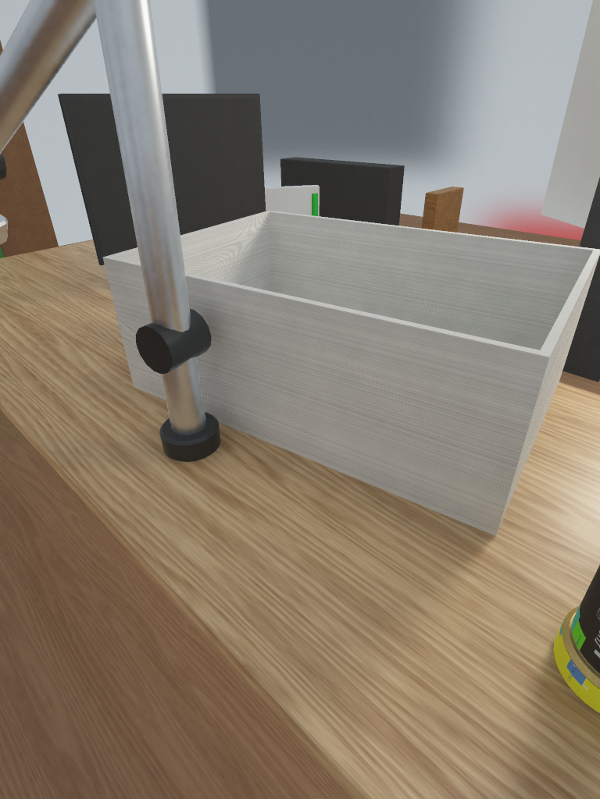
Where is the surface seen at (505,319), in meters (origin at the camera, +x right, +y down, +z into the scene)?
(0.344, -0.134, 0.789)

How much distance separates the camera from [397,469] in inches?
21.74

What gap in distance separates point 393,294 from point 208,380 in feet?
1.33

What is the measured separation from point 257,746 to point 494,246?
107.9cm

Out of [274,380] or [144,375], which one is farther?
[144,375]

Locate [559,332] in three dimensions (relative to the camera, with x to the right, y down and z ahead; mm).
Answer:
(243, -63, 441)

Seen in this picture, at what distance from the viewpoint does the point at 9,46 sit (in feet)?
1.56

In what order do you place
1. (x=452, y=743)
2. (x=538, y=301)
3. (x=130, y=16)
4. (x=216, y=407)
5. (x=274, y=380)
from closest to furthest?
(x=452, y=743)
(x=130, y=16)
(x=274, y=380)
(x=216, y=407)
(x=538, y=301)

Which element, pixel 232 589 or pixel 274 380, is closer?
pixel 232 589

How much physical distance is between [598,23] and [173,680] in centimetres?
620.1

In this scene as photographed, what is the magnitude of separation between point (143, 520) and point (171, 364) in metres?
0.18

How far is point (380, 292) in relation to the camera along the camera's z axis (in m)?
0.90

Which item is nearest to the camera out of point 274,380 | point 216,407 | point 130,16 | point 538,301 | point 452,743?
point 452,743

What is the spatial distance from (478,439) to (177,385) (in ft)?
1.16

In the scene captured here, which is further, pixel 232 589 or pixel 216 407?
pixel 216 407

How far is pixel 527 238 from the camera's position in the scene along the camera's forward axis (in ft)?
14.94

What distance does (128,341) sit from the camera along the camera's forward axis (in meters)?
0.75

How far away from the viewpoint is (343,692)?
382mm

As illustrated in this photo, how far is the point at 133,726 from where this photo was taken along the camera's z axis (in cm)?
102.4

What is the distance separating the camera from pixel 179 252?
1.676 feet

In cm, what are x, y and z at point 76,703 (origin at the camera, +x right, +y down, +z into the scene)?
(-50.7, 68.9, 106.6)

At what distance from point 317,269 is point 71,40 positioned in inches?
22.29

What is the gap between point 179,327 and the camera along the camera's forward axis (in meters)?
0.55
